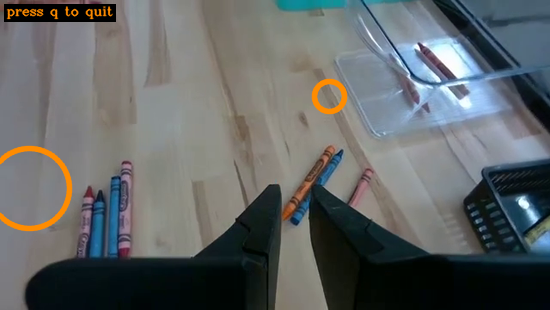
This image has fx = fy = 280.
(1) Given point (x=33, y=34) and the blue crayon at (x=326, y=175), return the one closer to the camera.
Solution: That's the blue crayon at (x=326, y=175).
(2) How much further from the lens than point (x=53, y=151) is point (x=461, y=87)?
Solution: That's about 8 cm.
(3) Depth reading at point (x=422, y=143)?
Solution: 30 cm or so.
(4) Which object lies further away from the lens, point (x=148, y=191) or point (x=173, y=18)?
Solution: Point (x=173, y=18) is further away.
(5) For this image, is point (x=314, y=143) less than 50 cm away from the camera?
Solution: yes
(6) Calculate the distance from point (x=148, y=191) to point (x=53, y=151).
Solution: Around 10 cm, point to point.
